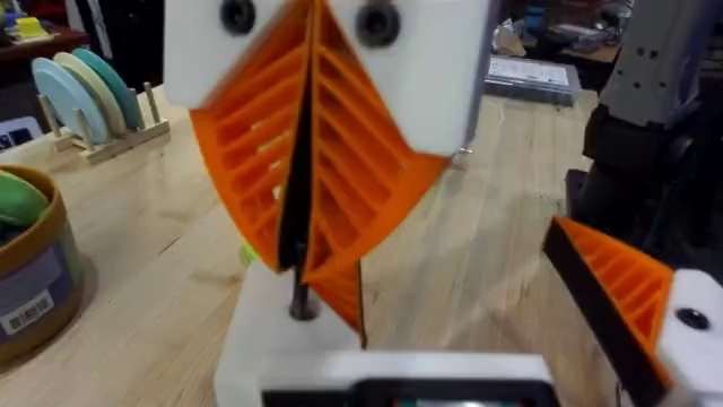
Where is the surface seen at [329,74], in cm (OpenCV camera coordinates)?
(-0.9, -4.1, 12.6)

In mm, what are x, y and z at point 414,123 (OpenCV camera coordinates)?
(15, -23, 112)

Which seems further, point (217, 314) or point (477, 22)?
point (217, 314)

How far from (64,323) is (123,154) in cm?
28.6

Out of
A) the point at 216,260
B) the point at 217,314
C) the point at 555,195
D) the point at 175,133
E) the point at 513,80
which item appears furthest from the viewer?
the point at 513,80

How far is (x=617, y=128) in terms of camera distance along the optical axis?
40.9cm

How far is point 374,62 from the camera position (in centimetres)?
11.3

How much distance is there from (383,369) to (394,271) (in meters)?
0.30

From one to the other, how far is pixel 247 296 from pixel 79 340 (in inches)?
10.54

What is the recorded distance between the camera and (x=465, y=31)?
0.10 metres

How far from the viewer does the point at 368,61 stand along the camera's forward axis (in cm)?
11.4

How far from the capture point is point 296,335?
0.405ft

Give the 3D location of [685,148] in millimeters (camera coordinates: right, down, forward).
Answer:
(307, -55, 386)

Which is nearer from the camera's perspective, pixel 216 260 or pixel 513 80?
pixel 216 260

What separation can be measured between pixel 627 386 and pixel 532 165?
484 mm

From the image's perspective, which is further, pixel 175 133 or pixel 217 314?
pixel 175 133

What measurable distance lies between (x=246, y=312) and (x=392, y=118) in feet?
0.24

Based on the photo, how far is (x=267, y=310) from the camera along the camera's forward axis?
13.0 centimetres

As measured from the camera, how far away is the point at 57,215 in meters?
0.29

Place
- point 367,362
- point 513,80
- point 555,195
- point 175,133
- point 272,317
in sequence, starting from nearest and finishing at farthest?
1. point 367,362
2. point 272,317
3. point 555,195
4. point 175,133
5. point 513,80

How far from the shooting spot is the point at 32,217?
1.022 feet

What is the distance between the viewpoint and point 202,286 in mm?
369

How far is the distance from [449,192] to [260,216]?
1.300 ft
